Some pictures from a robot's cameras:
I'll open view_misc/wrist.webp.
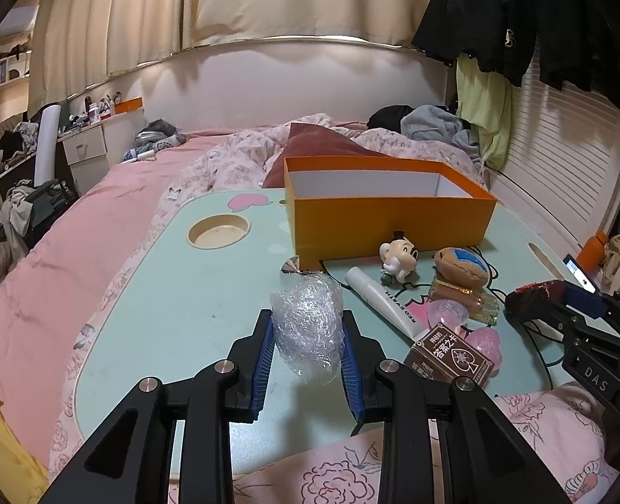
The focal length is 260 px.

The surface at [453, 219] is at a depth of 0.241 m.
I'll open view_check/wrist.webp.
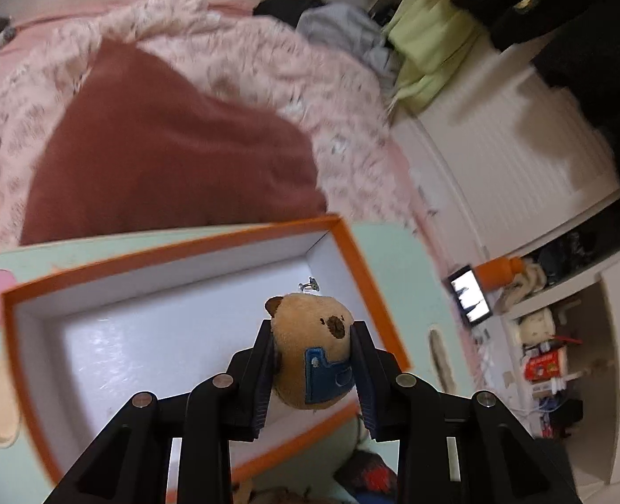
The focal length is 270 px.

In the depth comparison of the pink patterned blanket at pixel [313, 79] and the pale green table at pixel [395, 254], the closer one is the pale green table.
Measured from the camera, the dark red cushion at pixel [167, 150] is 0.195 m away.
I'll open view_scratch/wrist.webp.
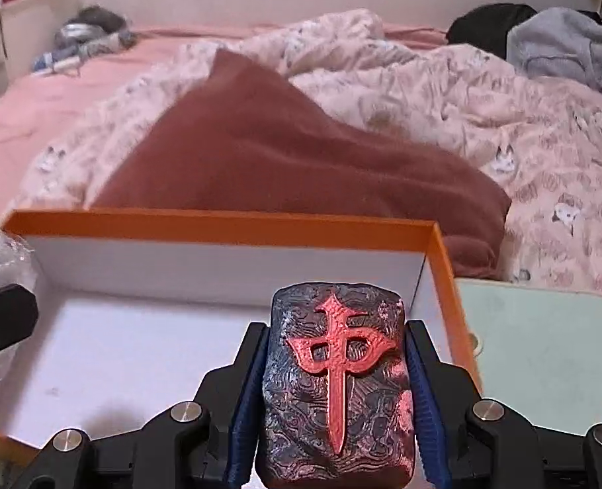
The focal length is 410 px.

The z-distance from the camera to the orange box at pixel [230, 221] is 0.194 m.
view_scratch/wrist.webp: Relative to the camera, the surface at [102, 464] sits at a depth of 0.068 m.
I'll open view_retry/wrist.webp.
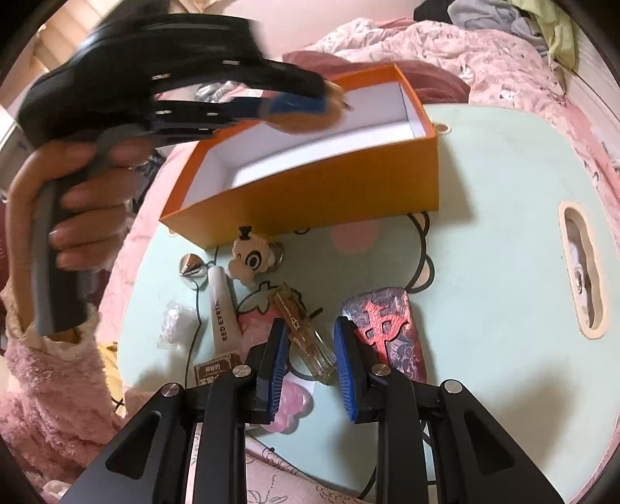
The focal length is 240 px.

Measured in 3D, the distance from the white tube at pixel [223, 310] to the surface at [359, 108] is 0.247 m.
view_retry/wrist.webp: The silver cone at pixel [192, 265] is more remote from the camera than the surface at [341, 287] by 0.044 m.
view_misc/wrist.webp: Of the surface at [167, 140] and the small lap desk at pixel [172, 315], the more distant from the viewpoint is the surface at [167, 140].
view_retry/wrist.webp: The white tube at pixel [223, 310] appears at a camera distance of 0.190 m.
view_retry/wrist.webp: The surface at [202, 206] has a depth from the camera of 0.183 m.
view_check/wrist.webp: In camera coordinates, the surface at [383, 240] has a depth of 0.326 m.
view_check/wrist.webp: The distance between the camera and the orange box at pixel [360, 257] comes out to 0.198 m.
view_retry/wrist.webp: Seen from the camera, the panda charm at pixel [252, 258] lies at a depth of 0.192 m.
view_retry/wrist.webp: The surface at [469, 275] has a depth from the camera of 0.133 m.
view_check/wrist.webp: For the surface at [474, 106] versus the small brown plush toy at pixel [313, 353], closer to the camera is the small brown plush toy at pixel [313, 353].
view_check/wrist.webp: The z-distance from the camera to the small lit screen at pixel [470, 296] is 0.591 m.
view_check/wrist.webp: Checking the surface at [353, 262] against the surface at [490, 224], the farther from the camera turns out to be the surface at [490, 224].
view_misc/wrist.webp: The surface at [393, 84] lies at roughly 1.148 m from the camera.
